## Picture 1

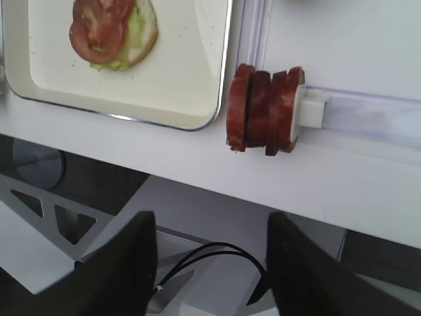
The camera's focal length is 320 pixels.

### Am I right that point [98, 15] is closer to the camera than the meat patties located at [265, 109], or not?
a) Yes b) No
b

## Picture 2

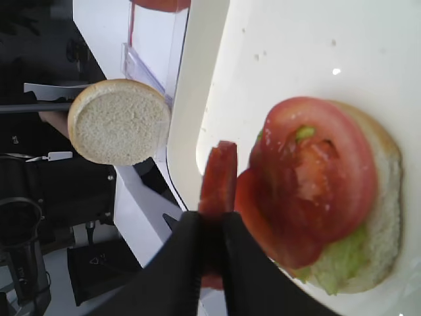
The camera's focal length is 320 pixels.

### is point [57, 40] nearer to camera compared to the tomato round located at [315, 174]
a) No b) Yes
a

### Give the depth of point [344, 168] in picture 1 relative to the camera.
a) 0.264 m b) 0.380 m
a

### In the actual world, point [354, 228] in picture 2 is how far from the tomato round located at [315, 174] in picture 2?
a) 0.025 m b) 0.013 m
a

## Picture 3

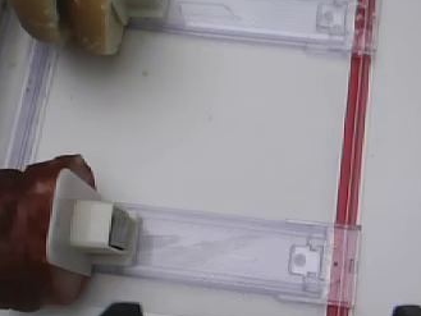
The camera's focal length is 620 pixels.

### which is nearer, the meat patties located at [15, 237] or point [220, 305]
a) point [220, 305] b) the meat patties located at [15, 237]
b

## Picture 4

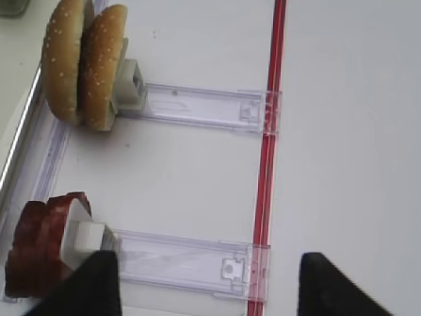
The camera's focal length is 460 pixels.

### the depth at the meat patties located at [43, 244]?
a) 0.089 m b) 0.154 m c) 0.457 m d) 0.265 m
d

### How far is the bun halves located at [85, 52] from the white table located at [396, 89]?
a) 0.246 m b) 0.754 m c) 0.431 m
a

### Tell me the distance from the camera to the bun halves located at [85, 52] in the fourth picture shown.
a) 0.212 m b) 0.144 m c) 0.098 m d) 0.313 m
d

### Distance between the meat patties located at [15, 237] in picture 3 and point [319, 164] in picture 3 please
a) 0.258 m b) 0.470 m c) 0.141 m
c

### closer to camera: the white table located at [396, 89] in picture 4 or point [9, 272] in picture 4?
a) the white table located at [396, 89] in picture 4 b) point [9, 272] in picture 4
b

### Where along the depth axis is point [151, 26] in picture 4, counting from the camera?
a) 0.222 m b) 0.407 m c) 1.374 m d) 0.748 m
b

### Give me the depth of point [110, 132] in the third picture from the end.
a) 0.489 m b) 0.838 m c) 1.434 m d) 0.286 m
d

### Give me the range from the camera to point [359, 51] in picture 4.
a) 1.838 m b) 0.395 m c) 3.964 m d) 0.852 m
b

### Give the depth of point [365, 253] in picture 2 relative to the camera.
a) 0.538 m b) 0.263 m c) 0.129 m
c

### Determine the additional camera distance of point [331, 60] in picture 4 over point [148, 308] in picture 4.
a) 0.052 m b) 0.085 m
b

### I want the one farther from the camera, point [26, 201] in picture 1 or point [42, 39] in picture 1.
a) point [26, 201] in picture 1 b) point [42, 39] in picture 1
a

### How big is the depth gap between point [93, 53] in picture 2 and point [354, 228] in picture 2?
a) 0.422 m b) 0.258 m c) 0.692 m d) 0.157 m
a

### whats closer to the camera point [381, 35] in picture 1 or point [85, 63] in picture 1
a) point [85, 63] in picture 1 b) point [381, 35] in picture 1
b

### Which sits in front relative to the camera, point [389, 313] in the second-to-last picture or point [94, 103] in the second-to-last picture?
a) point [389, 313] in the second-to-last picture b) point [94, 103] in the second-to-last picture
a

